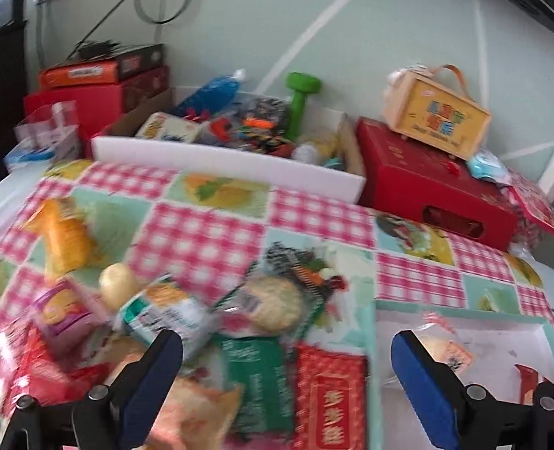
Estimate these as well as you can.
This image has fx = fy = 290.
I need to know if the spot at pixel (267, 434) is closer than 8.9 centimeters to the camera. (Y/N)
Answer: N
Do you think the spot at pixel (65, 331) or the spot at pixel (182, 165) is closer to the camera?
Answer: the spot at pixel (65, 331)
How far from the camera would you say the spot at pixel (453, 175) is (cm)?
Answer: 46.7 centimeters
From this vantage point, how far off is the spot at pixel (140, 222) (cm)?
Answer: 28.0 centimeters
Assess if the spot at pixel (412, 439) is at a larger distance from the camera than the spot at pixel (138, 389). (Y/N)
Answer: Y
Q: distance between the spot at pixel (65, 331) and the spot at pixel (412, 439) (cm)?
Answer: 28.2 centimeters
